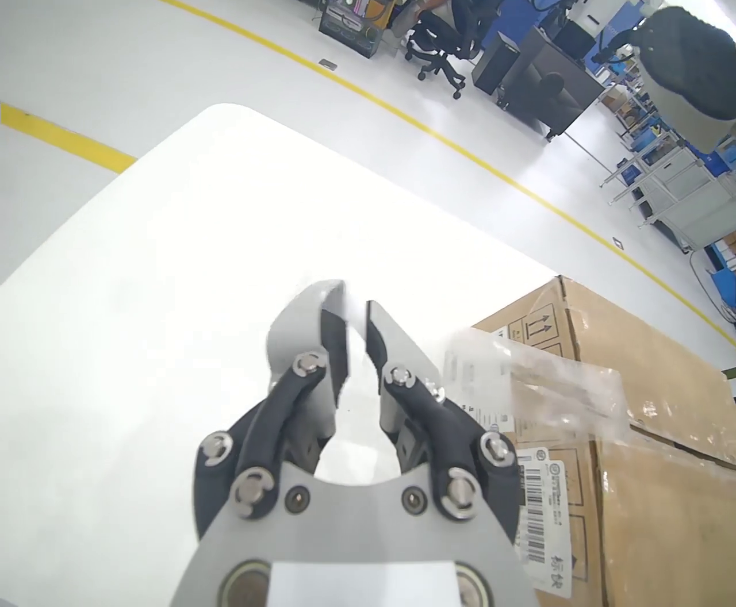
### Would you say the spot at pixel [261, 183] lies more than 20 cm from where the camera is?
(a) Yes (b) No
a

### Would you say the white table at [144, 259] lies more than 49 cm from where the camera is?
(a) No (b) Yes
a

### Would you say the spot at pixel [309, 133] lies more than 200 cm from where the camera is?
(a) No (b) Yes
a

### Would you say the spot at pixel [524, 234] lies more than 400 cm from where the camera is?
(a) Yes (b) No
b

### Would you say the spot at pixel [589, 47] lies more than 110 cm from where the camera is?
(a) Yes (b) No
a

